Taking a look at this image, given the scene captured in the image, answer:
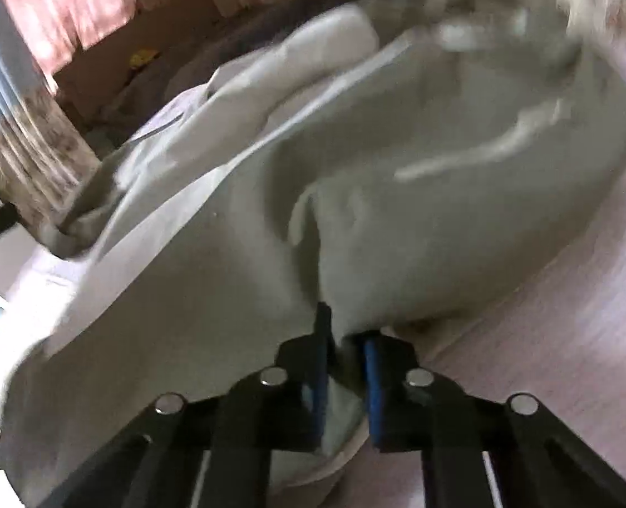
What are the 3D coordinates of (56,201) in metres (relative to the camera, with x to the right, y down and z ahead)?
(-1.202, -0.204, 1.247)

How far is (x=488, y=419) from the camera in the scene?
0.070m

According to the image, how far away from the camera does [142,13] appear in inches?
89.45

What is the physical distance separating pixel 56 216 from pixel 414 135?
0.456m

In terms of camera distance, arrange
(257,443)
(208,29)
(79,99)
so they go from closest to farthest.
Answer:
(257,443), (79,99), (208,29)

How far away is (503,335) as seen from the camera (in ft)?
0.532

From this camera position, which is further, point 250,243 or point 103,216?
point 103,216

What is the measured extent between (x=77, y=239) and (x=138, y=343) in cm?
29.2

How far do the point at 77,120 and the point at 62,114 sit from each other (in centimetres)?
131.5

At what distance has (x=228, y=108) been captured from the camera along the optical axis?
280mm

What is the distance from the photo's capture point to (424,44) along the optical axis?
0.678 ft

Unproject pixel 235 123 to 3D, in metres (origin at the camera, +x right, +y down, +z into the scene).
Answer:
(-0.071, -0.114, 0.284)

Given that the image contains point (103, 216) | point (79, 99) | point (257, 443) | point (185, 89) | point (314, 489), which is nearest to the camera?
point (257, 443)

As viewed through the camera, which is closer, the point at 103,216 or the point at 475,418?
the point at 475,418

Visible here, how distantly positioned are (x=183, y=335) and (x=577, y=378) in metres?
0.205

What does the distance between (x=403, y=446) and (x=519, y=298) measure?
5.52 inches

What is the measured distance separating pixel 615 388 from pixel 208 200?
0.243 m

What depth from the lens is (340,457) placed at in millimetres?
116

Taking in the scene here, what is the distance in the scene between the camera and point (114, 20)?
208.6 centimetres

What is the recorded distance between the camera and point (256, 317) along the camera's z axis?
0.511 ft

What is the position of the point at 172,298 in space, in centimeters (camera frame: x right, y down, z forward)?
(-7.5, 2.5, 17.2)

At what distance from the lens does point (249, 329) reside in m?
0.155

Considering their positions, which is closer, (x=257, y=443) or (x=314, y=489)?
(x=257, y=443)
